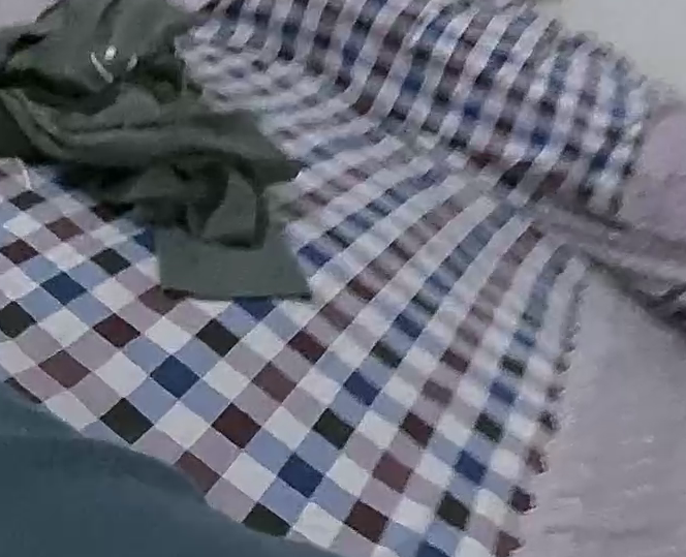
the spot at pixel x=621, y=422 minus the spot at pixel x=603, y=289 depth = -25.9 centimeters
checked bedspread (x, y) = x=256, y=406
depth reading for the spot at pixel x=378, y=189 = 68.6 centimeters
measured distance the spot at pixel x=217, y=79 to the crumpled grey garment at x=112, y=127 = 33.2 centimeters
